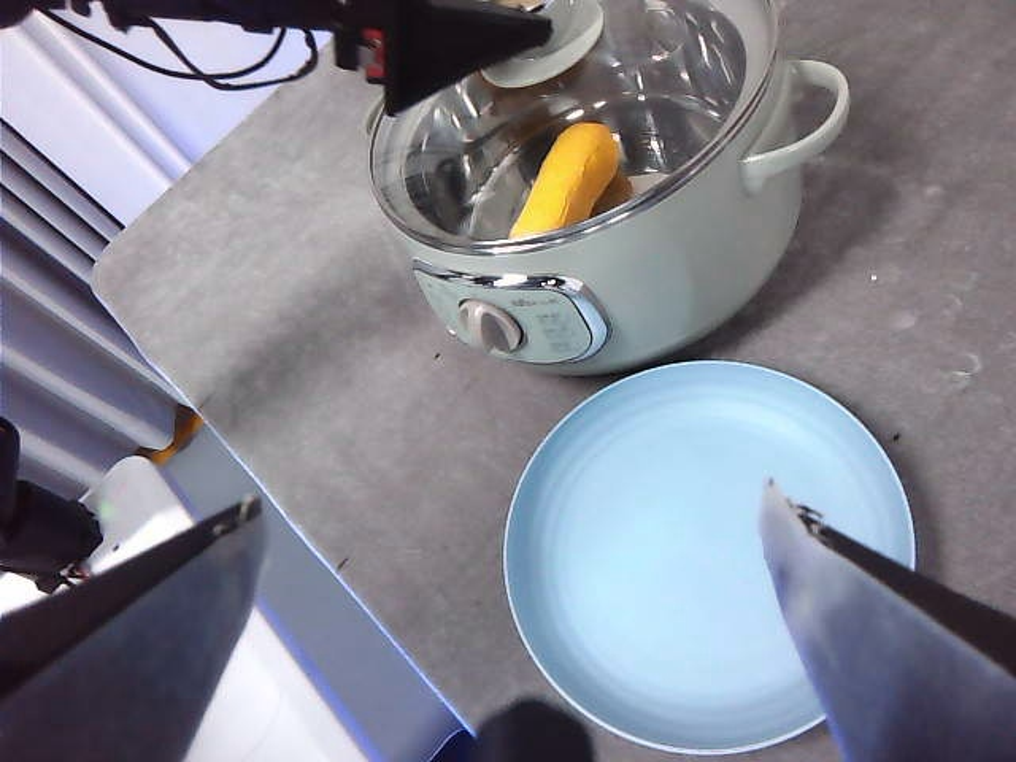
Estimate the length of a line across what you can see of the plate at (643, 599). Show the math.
Actual size ≈ 20.1 cm
Edges: (596, 722), (800, 381)
Size in the image = √((800 − 596)² + (722 − 381)²) = 397 px
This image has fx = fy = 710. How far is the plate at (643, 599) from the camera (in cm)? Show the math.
Distance from the camera = focal length × actual size ÷ size in the image = 710 × 20.1 ÷ 397 = 35.9 cm
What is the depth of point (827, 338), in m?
0.417
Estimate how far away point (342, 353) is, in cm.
56.0
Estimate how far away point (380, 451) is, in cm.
49.3
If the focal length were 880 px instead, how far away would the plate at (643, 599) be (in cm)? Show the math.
Distance from the camera = focal length × actual size ÷ size in the image = 880 × 20.1 ÷ 397 = 44.6 cm
